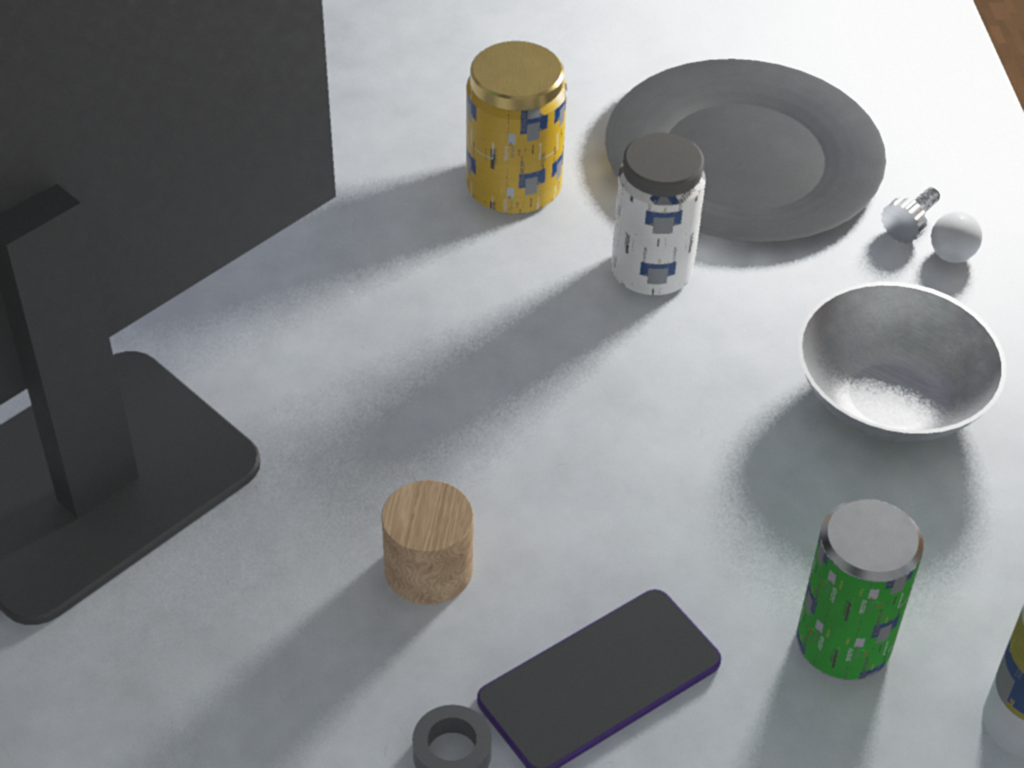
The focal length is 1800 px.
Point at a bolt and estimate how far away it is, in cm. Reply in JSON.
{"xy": [909, 215], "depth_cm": 149.1}
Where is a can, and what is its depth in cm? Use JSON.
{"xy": [858, 588], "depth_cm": 114.3}
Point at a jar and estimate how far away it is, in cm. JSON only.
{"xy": [515, 126], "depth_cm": 145.3}
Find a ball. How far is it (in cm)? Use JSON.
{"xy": [956, 236], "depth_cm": 147.1}
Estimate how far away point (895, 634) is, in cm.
120.1
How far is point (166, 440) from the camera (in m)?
1.342
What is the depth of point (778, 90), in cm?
163.4
